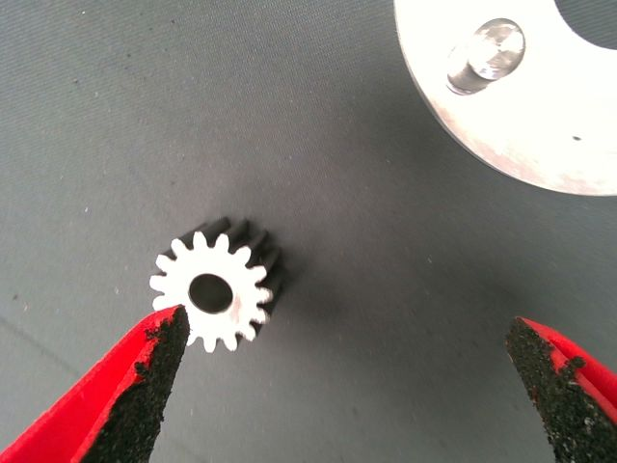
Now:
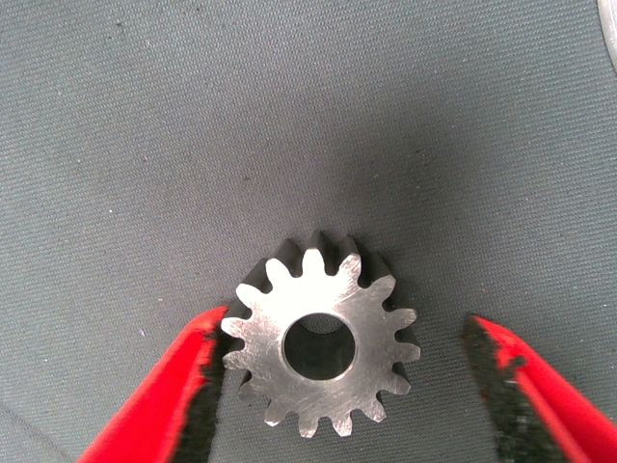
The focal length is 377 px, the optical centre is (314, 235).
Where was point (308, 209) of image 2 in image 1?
[215, 202]
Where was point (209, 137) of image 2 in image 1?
[145, 156]
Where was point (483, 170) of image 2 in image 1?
[332, 168]
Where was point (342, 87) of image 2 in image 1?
[229, 116]
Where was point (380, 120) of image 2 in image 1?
[257, 137]
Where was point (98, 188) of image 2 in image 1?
[76, 194]
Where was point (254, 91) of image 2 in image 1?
[170, 123]
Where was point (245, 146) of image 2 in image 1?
[169, 160]
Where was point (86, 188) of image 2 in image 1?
[68, 195]
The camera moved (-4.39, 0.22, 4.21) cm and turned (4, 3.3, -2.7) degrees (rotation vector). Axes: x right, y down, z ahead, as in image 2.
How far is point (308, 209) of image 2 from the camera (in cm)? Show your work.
Same point in image 1: (215, 202)
Lens distortion: small
With the camera's turn undone = (215, 202) rotated by (-4, -3.3, 2.7) degrees = (193, 223)
Disparity in x = 193 - 308 = -115 px
Pixels from centre = 193 - 314 = -121 px
Depth = (focal length * move right - pixels from centre * move ahead) / disparity = (377 * (-4.39) - (-121) * 4.21) / (-115) = (-1655.03 - (-509.41)) / (-115) = -1145.62 / (-115) = 10.0 cm
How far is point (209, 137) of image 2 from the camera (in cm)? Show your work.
Same point in image 1: (145, 156)
Lens distortion: small
With the camera's turn undone = (145, 156) rotated by (-4, -3.3, 2.7) degrees = (124, 173)
Disparity in x = 124 - 209 = -85 px
Pixels from centre = 124 - 314 = -190 px
Depth = (focal length * move right - pixels from centre * move ahead) / disparity = (377 * (-4.39) - (-190) * 4.21) / (-85) = (-1655.03 - (-799.9)) / (-85) = -855.13 / (-85) = 10.1 cm
